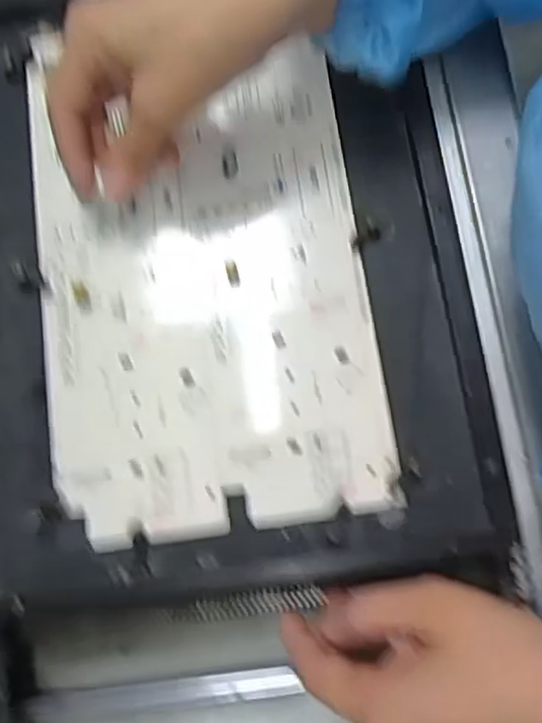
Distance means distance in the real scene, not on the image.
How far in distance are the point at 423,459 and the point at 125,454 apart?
15.2 cm

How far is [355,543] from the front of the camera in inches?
13.18

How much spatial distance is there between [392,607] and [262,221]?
0.209 meters

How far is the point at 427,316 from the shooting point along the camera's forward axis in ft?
1.184

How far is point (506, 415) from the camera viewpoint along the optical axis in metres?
0.345

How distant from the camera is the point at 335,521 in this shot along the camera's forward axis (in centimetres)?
34.0

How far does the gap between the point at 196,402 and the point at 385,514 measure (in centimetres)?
11.1

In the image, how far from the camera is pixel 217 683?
39.2cm

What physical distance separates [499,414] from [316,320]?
0.104 metres

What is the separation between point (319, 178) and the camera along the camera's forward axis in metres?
0.378

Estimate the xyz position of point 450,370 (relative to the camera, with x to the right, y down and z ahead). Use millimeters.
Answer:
(92, 5, 354)

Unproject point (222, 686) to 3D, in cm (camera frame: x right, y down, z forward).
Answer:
(-2.8, 18.7, 39.2)

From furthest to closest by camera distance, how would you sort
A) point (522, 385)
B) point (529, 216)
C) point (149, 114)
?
point (522, 385)
point (149, 114)
point (529, 216)

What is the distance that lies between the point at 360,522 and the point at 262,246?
15.5 cm

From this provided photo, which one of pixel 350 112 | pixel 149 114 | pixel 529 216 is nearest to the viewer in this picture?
pixel 529 216

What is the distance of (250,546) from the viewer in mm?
338

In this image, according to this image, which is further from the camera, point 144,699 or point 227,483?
point 144,699

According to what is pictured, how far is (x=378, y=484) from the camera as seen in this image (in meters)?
0.344

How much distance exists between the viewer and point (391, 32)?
1.043 feet

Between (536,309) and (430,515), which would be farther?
(430,515)

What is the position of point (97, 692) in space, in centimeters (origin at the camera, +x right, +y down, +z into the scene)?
(-10.1, 19.3, 39.5)

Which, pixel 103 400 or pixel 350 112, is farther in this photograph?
pixel 350 112

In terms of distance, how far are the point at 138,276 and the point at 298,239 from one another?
0.292ft
